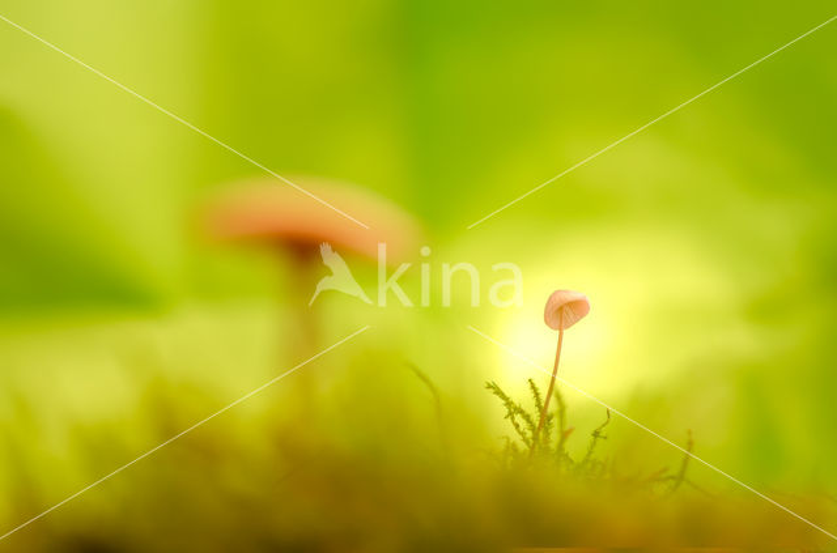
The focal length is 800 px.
What's the depth to the small pink mushroom located at (x=560, y=322)? No need to be exact. Reply in plain English.

That's 11 cm.

Estimate how far the small pink mushroom located at (x=560, y=322) lies from the blurred mushroom stem located at (x=302, y=317) in the physical scene. No need to be exact. Reply in plain English.

approx 5 cm

Compute the real length of the mushroom cap located at (x=311, y=216). No need to be exact. Reply in plain English.

close to 4 cm

